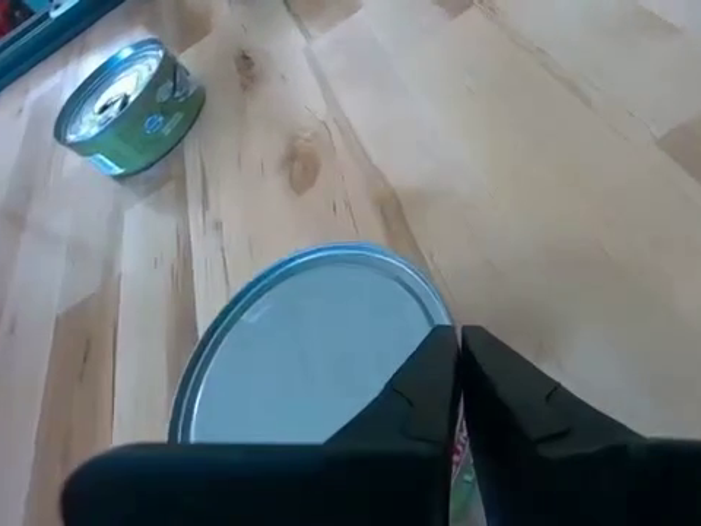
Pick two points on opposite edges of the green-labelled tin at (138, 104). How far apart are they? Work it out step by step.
True span ≈ 7.5 cm
Edge pixels: (86, 157), (179, 64)
Apparent span = sqrt((179 - 86)^2 + (157 - 64)^2) = 132 px
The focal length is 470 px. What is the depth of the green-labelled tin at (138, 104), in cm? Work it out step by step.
Depth = focal length * true span / apparent span = 470 * 7.5 / 132 = 26.7 cm
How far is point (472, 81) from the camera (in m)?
0.20
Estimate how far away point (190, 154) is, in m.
0.27
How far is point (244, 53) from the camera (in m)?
0.30
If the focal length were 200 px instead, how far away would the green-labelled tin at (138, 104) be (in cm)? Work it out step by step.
Depth = focal length * true span / apparent span = 200 * 7.5 / 132 = 11.4 cm
